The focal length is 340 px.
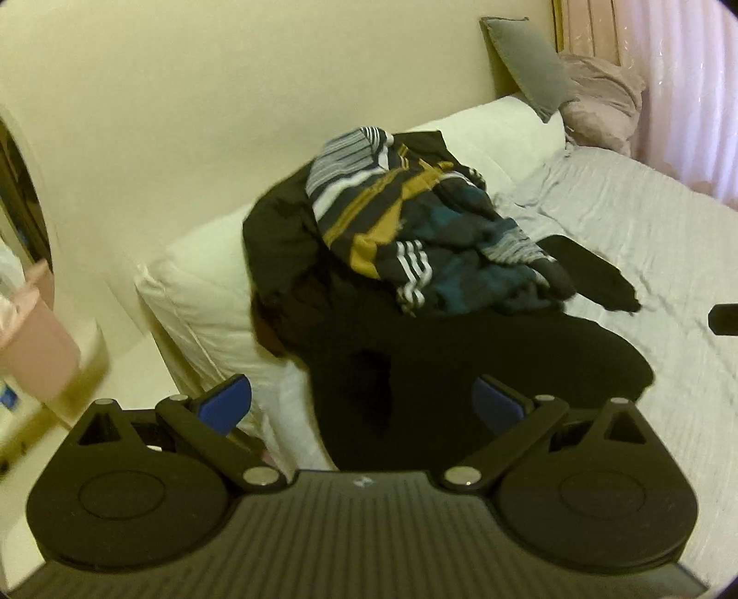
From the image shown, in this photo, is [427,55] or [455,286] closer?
[455,286]

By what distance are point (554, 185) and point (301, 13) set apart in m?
0.760

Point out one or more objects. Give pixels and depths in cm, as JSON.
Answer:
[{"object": "black garment", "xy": [461, 364], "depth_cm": 35.9}, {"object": "striped garment", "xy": [415, 230], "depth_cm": 45.4}]

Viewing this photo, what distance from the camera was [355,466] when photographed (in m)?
0.374

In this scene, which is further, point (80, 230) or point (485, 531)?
point (80, 230)

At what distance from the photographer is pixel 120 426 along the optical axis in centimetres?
6.9

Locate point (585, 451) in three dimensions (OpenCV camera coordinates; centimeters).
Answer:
(4.9, 3.3, 6.1)

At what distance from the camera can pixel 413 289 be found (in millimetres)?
417

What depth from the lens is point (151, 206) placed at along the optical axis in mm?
487

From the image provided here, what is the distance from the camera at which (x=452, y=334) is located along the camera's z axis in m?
0.382

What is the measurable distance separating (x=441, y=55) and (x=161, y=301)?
91.1cm

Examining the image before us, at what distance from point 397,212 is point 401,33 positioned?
1.880 ft

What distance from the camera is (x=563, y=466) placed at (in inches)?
2.26

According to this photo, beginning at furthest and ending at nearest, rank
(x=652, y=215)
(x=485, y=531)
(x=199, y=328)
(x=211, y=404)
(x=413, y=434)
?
(x=652, y=215) → (x=199, y=328) → (x=413, y=434) → (x=211, y=404) → (x=485, y=531)

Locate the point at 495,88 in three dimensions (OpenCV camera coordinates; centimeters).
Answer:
(44.0, -74.1, 96.0)

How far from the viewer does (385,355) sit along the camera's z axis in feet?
1.275

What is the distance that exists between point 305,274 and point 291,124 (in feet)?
1.136

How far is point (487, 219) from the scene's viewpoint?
456 mm
